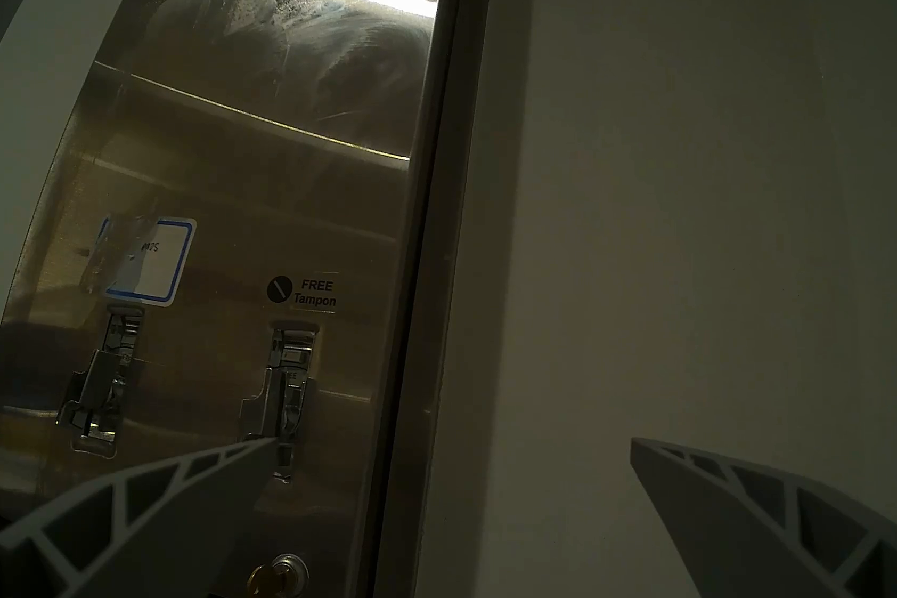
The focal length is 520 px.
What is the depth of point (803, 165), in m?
0.32
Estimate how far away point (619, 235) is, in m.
0.33
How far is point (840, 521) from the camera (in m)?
0.07
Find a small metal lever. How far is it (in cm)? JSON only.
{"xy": [92, 404], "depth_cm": 30.2}
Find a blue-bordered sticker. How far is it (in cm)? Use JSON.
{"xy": [149, 275], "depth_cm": 31.9}
